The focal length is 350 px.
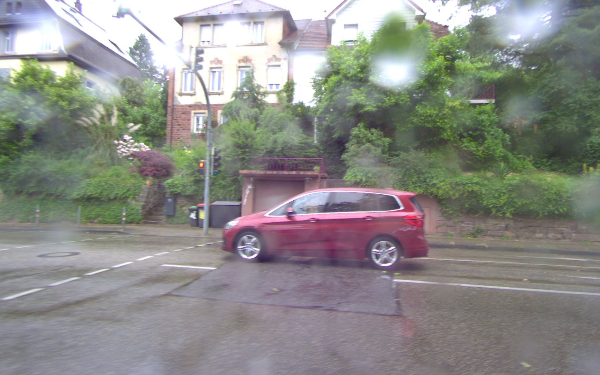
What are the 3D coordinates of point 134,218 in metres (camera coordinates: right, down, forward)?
(-7.95, 1.43, 16.82)

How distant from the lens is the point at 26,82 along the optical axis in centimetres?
1794

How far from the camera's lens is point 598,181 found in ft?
43.0

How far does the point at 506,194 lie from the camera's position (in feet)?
44.2

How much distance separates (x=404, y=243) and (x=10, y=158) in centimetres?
2095

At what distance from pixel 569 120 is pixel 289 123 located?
13395mm

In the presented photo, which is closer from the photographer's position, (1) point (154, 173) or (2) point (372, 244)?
(2) point (372, 244)

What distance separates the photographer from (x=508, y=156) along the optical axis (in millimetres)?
17488

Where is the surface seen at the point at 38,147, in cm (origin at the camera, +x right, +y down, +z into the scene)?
(-1451, -215, 1933)

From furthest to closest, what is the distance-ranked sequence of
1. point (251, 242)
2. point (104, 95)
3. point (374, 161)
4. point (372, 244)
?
1. point (104, 95)
2. point (374, 161)
3. point (251, 242)
4. point (372, 244)

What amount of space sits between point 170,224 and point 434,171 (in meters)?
11.9

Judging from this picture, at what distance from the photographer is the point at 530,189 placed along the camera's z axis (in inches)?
525

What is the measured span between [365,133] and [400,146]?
285 centimetres

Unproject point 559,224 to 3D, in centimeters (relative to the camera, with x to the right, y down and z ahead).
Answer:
(984, 133, 1339)

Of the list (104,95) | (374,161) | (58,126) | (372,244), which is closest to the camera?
(372,244)

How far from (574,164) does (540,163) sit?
1433 mm

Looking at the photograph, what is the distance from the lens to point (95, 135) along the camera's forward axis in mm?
19837

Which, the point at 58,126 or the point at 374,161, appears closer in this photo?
the point at 374,161

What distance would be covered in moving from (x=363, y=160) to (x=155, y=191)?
34.8ft

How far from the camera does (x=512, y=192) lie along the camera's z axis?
13431mm

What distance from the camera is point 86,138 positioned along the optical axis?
2178 cm

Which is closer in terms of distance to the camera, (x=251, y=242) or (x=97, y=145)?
(x=251, y=242)

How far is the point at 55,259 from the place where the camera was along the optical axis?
670 inches
